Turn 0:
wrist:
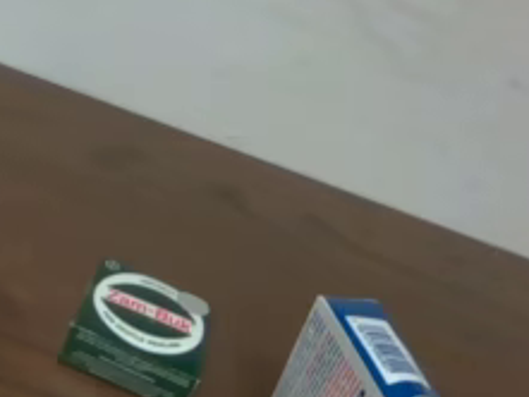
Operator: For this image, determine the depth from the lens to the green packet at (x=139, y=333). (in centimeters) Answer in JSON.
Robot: {"estimate_cm": 35.1}
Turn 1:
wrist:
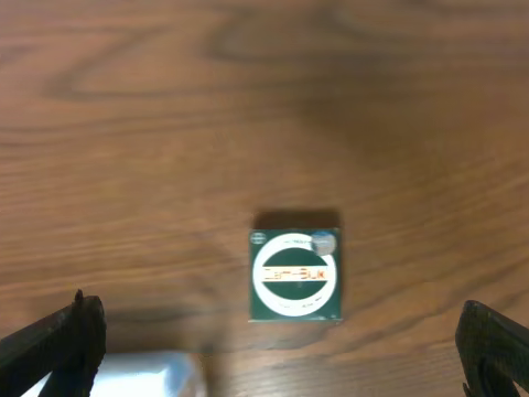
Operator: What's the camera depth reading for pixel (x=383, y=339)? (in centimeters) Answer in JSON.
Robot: {"estimate_cm": 25.9}
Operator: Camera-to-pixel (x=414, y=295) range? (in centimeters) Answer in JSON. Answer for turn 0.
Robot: {"estimate_cm": 54.8}
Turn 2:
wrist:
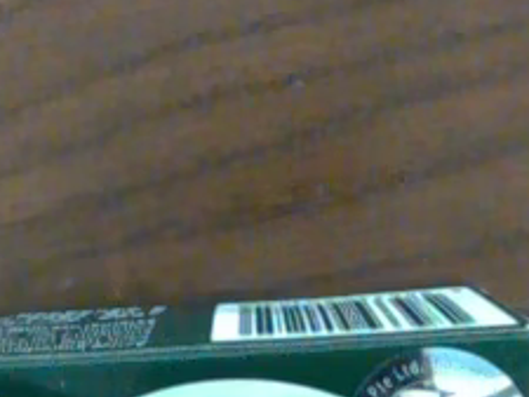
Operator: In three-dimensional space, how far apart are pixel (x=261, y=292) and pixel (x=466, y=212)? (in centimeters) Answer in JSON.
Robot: {"estimate_cm": 2.7}
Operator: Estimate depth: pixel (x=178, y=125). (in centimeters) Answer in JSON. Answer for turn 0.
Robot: {"estimate_cm": 60.9}
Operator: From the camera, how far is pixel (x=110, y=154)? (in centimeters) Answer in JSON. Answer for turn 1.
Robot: {"estimate_cm": 29.4}
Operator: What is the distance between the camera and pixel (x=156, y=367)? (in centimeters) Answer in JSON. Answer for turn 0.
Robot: {"estimate_cm": 34.7}
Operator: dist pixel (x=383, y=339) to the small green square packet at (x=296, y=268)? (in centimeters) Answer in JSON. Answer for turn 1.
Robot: {"estimate_cm": 8.8}
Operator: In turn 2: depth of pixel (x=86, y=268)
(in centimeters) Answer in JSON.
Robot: {"estimate_cm": 9.6}
